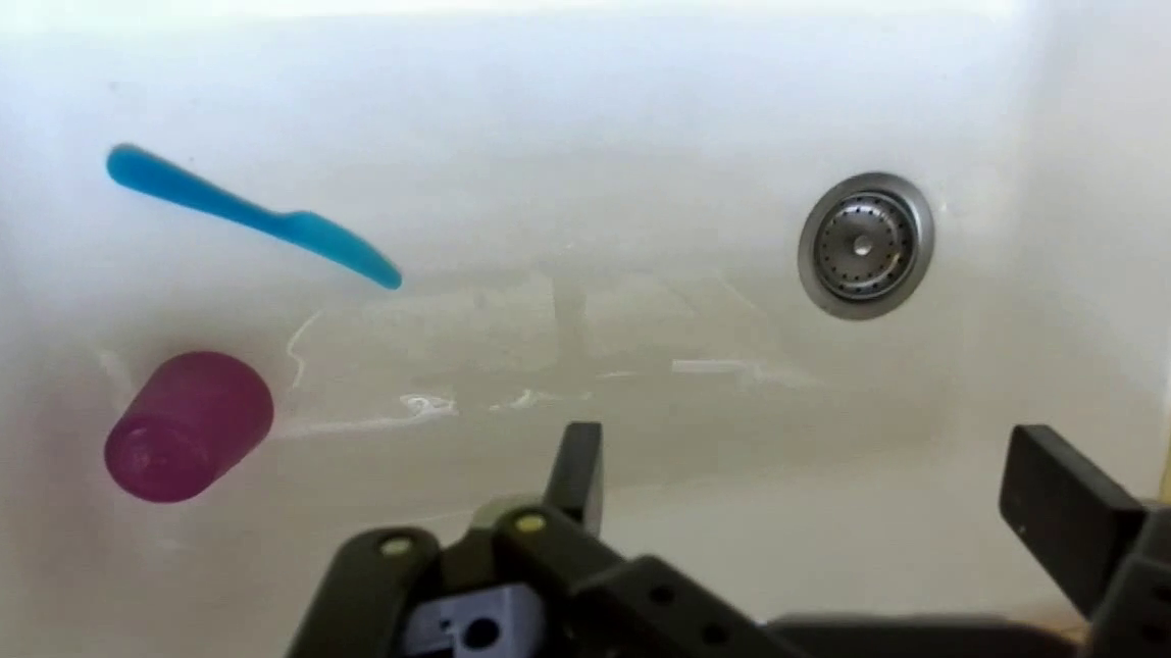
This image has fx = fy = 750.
What's farther from the viewpoint: the drain or the purple cup?
drain
How long is the purple cup, measured along its longest visible side (inches)? Just the number.
4.1
distance the purple cup at (x=188, y=427) and the drain at (x=865, y=245)
Give it in inches. Just the number.
18.5
how wide the purple cup is (inches)? Just the number.
2.7
Camera-to-blue knife range (inches)? Just the number.
18.4
